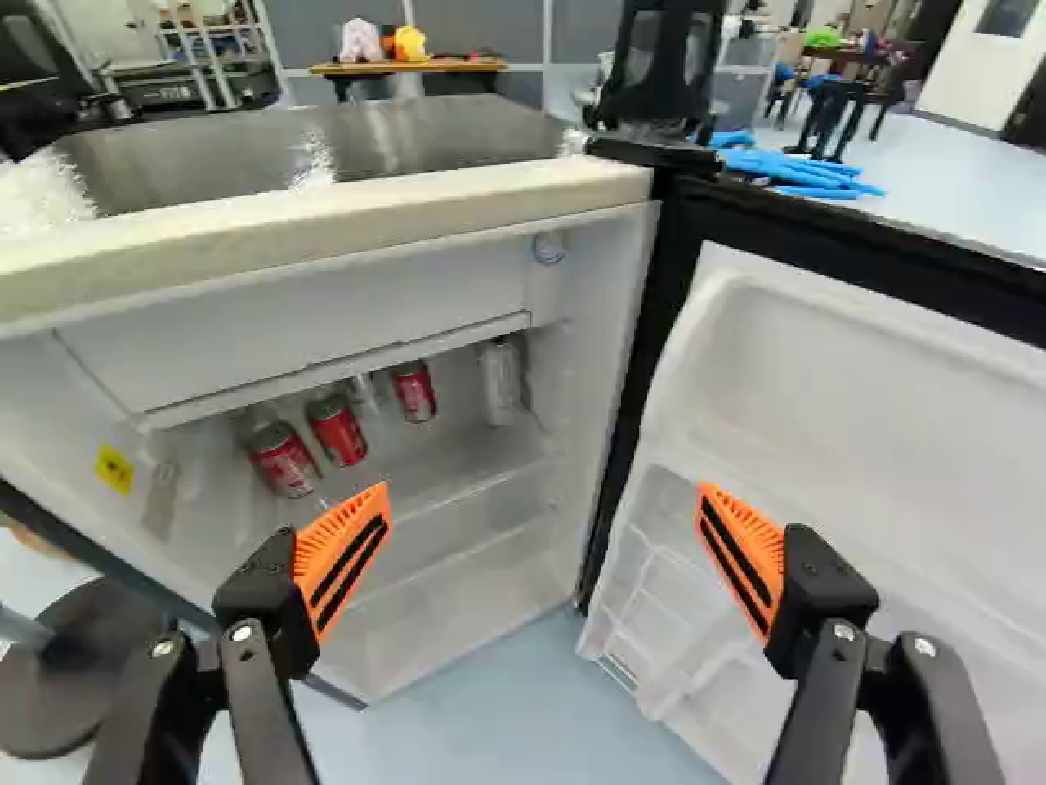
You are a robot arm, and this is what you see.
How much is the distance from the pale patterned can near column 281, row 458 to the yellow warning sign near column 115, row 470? About 21.5cm.
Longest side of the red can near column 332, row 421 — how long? About 10.5cm.
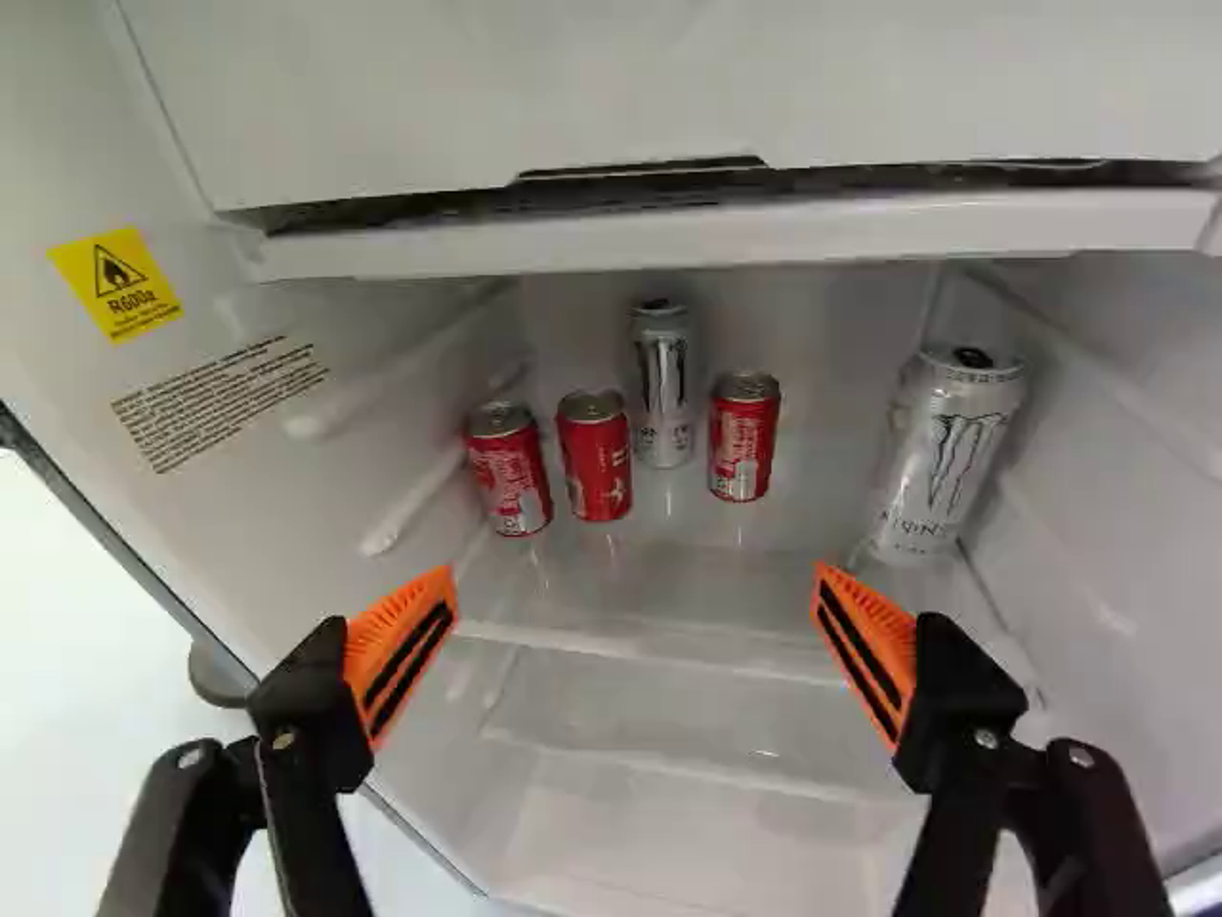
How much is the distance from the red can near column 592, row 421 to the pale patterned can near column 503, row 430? About 6.7cm.
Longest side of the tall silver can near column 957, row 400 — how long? About 14.9cm.
